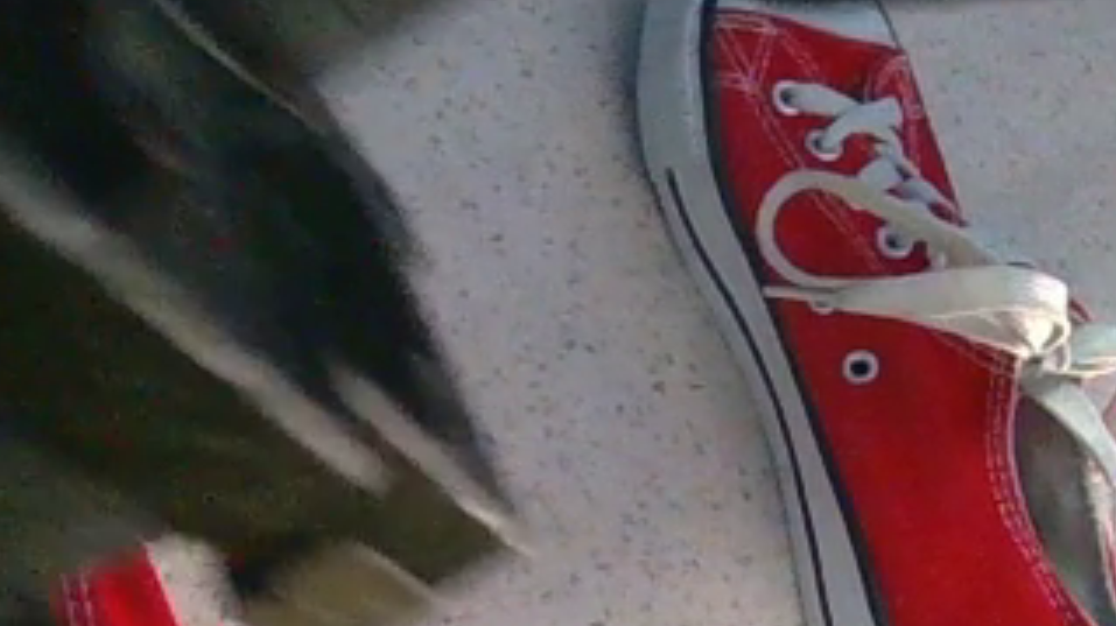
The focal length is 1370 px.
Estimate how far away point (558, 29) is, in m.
0.38
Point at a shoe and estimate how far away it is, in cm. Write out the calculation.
Location: (942, 396)
Edges: (761, 405), (1073, 301)
Size in the image = √((1073 − 761)² + (405 − 301)²) = 329 px
Physical size ≈ 7.9 cm
Depth = focal length × physical size / size in the image = 1370 × 7.9 / 329 = 32.9 cm
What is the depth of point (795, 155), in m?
0.34
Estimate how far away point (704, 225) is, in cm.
35.2
